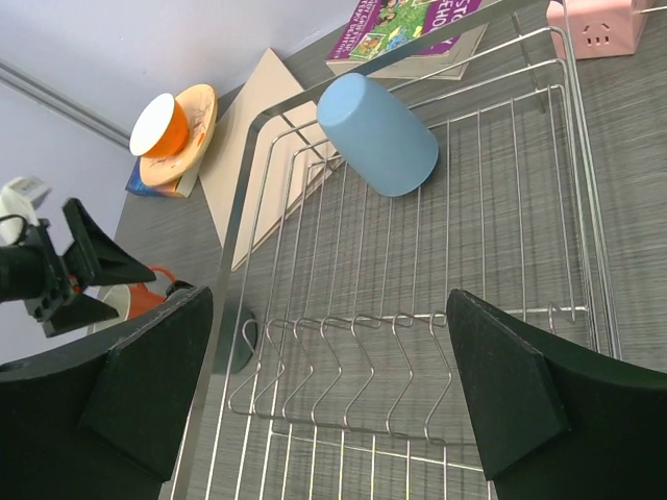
In this photo, is the matte light-blue cup on the right or the left side of the gripper?
right
Identify the direction, left or right, in which the mug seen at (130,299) must move to be horizontally centred in the picture.
right
In the displayed image, does the mug lie down or up relative to the matte light-blue cup?
down
